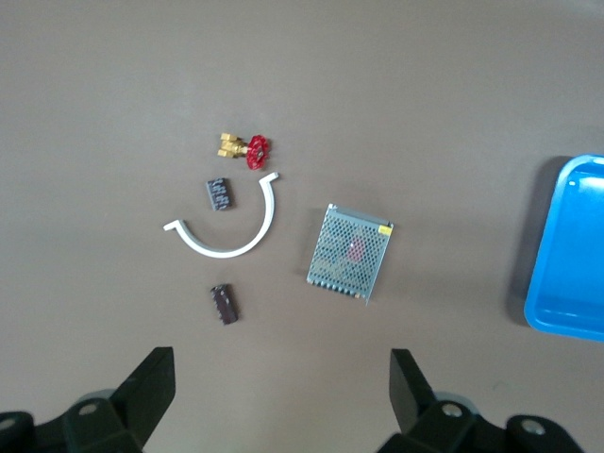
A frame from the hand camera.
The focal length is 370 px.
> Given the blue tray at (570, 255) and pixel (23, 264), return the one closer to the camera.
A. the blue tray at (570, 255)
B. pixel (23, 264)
A
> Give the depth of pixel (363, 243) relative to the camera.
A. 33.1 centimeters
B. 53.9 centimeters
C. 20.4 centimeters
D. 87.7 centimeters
B
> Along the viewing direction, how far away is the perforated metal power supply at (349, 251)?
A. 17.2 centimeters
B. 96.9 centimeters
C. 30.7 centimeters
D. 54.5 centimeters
D
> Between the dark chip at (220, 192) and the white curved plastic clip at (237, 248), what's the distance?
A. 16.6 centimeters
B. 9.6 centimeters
B
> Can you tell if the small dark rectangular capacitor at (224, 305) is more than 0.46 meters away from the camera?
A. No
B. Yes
B
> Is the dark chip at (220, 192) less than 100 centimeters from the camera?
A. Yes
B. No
A
